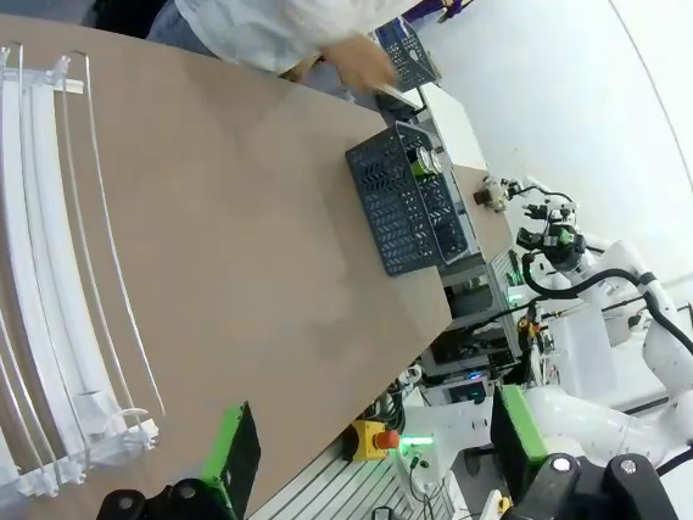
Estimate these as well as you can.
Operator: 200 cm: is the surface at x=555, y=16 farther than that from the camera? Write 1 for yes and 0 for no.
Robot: 1
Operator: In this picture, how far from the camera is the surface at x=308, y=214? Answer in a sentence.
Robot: I'd say 71.9 cm.
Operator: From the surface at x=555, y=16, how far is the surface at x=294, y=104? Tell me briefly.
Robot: Around 435.7 cm.
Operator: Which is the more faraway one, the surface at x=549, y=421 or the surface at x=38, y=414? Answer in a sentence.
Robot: The surface at x=549, y=421 is more distant.
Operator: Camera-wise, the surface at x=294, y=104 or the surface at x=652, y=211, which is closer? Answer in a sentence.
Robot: The surface at x=294, y=104 is the nearer one.
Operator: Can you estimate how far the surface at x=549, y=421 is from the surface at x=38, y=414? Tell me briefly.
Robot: ~84.7 cm
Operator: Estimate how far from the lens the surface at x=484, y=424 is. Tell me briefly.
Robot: Around 87.2 cm.
